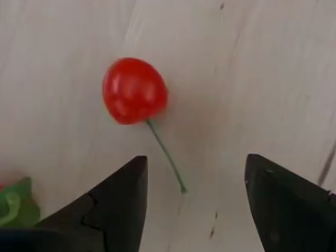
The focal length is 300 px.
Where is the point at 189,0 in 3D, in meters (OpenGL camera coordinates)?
(0.009, 0.052, -0.122)

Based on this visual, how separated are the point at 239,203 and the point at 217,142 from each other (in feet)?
0.089

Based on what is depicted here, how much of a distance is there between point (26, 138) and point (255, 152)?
0.096 m

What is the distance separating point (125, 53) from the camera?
122 mm

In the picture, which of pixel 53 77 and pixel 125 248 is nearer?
pixel 125 248

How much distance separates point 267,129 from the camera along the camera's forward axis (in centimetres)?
12.4

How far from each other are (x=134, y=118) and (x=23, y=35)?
6.3 centimetres

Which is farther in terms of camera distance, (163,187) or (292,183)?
(163,187)

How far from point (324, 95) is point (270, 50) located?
0.096 ft

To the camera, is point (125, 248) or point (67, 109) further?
point (67, 109)

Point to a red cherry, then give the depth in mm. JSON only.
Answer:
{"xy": [134, 90], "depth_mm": 103}

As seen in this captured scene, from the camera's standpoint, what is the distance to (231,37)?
0.122 m

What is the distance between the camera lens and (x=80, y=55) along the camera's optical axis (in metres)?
0.122

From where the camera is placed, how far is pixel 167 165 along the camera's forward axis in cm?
12.4

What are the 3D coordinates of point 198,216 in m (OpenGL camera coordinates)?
(0.013, -0.038, -0.125)

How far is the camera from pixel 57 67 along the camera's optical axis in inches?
4.80

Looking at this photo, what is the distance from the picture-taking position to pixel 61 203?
0.406 ft

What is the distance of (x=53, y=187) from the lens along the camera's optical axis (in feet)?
0.405
